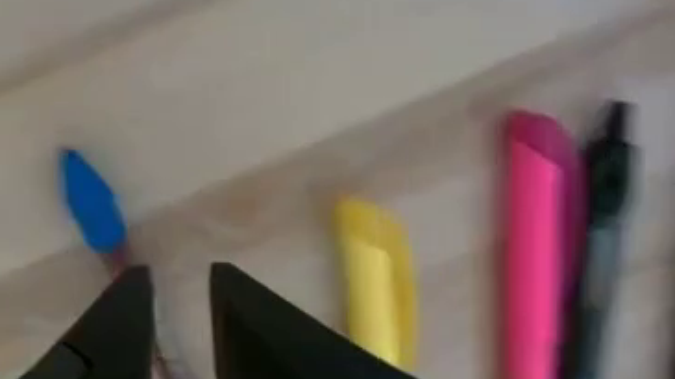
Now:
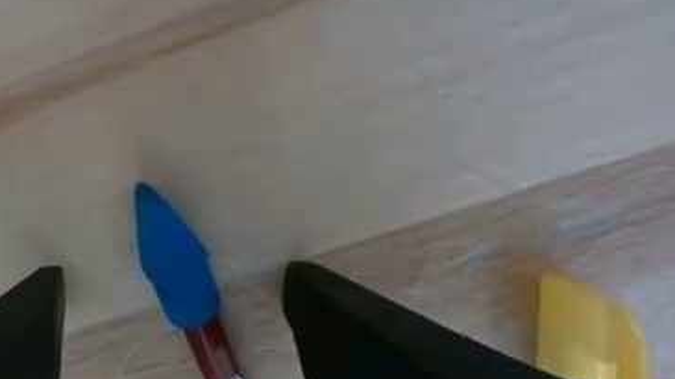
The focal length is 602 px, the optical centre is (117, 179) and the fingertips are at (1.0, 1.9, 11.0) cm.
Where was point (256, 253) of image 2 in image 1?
[149, 194]
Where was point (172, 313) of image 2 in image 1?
[93, 245]
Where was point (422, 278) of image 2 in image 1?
[263, 203]
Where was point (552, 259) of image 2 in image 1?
[344, 187]
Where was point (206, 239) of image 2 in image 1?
[113, 187]
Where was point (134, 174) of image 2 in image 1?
[57, 142]
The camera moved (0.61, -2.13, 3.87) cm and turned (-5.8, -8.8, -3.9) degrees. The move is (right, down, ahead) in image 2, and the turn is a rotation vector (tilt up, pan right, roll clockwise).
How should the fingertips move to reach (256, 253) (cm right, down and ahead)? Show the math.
In image 1: (149, 194)
Lens distortion: small
Corrected for the turn = (149, 194) rotated by (5.8, 8.8, 3.9) degrees = (244, 138)
Shift in y = 138 − 253 = -115 px
Pixels from centre = 138 − 179 = -41 px
Depth = (focal length × move down − pixels from centre × move ahead) / shift = (602 × (-2.13) − (-41) × 3.87) / (-115) = (-1282.26 − (-158.67)) / (-115) = -1123.59 / (-115) = 9.8 cm
Right of the camera = (x − centre x) × depth / focal length = (256 − 117) × 9.8 / 602 = 2.3 cm
Down from the camera = (y − centre y) × depth / focal length = (253 − 179) × 9.8 / 602 = 1.2 cm
From the fingertips = (right, down, depth) − fingertips = (2.3, 1.2, 9.8) − (1.0, 1.9, 11.0) = (1.3, -0.7, -1.2) cm
Between the fingers? maybe
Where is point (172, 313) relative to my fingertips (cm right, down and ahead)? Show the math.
In image 1: (93, 245)
Lens distortion: small
Corrected for the turn = (93, 245) rotated by (5.8, 8.8, 3.9) degrees = (183, 185)
Shift in y = 185 − 313 = -128 px
Pixels from centre = 185 − 179 = 6 px
Depth = (focal length × move down − pixels from centre × move ahead) / shift = (602 × (-2.13) − 6 × 3.87) / (-128) = (-1282.26 − 23.22) / (-128) = -1305.48 / (-128) = 10.2 cm
Right of the camera = (x − centre x) × depth / focal length = (172 − 117) × 10.2 / 602 = 0.9 cm
Down from the camera = (y − centre y) × depth / focal length = (313 − 179) × 10.2 / 602 = 2.3 cm
From the fingertips = (right, down, depth) − fingertips = (0.9, 2.3, 10.2) − (1.0, 1.9, 11.0) = (-0.1, 0.4, -0.8) cm
Between the fingers? yes
